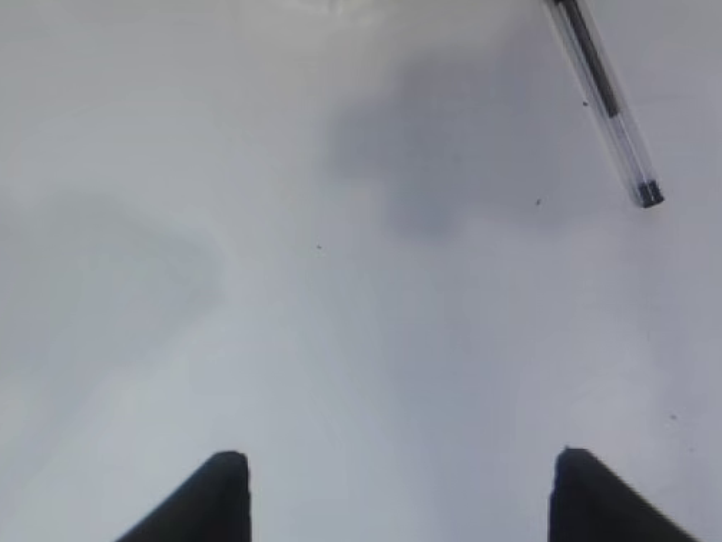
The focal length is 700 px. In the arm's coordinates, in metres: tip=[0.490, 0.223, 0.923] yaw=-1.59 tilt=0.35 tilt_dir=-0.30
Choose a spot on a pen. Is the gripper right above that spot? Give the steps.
Pen: pixel (575, 23)
Where the gripper would land: (357, 385)
Error right in the picture ~ 0.079 m
Error up in the picture ~ 0.136 m
Picture right, in the arm's axes = (cos(yaw), sin(yaw)) = (cos(-1.59), sin(-1.59)) = (-0.019, -1.000)
Picture up, in the arm's axes = (-sin(yaw), cos(yaw)) = (1.000, -0.019)
Move = error right * picture right + error up * picture up = 0.079 * (-0.019, -1.000) + 0.136 * (1.000, -0.019) = (0.134, -0.082) m
New position = tip + move = (0.490, 0.223) + (0.134, -0.082) = (0.624, 0.141) m
Length of the move = sqrt(0.134**2 + (-0.082)**2) = 0.157 m
Lined up (within 0.02 m)? 0.157 >= 0.02, so no
